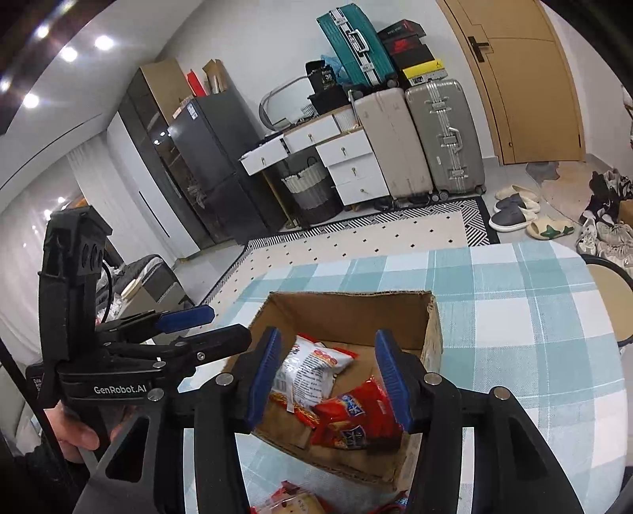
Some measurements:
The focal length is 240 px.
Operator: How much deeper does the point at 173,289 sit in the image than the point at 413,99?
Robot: 62.7 cm
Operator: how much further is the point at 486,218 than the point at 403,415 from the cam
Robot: 98.0 cm
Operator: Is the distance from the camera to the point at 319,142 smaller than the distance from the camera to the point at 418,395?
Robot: Nope
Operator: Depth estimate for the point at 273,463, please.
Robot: 20.6 cm
